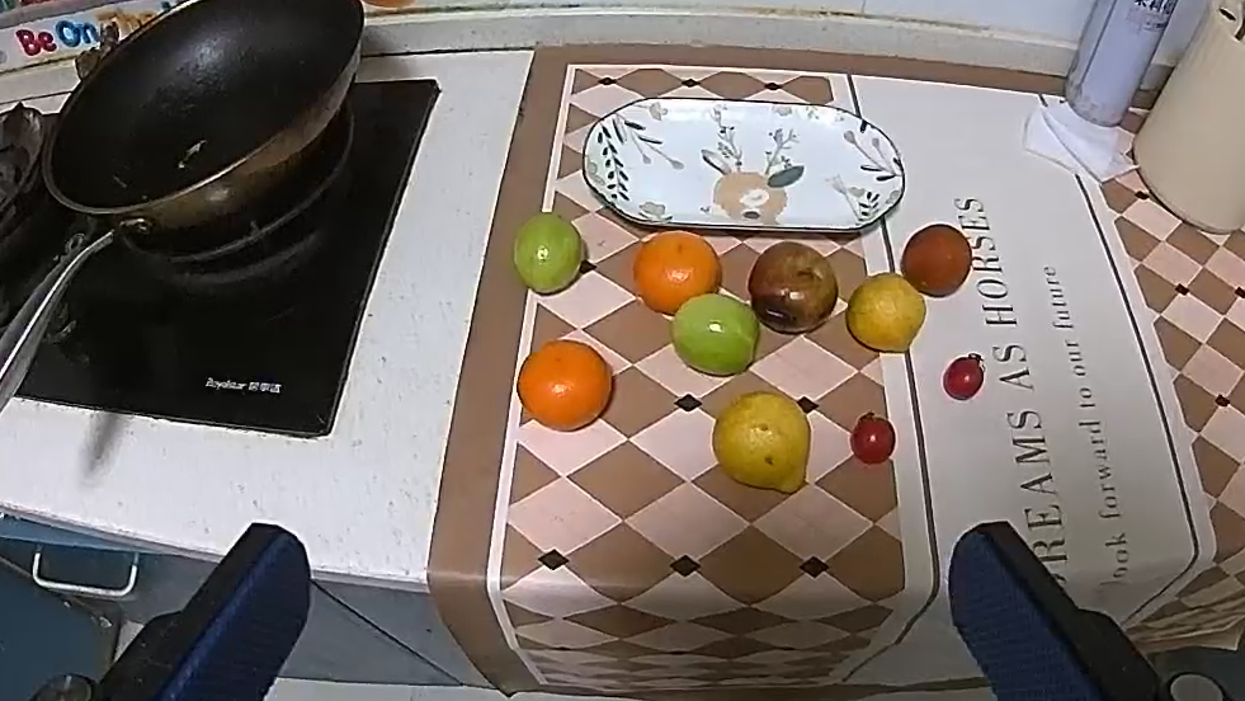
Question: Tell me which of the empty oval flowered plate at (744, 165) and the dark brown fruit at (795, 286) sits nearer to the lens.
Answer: The dark brown fruit is nearer.

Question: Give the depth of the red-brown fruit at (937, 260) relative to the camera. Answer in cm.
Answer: It's roughly 56.4 centimetres from the lens.

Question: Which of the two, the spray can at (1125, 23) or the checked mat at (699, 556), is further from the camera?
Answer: The spray can is further away.

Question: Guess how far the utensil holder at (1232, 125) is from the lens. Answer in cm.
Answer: Looks like 54.3 centimetres.

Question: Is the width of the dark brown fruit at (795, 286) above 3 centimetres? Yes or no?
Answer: yes

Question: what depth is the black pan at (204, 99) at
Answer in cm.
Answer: The depth is 65.7 centimetres.

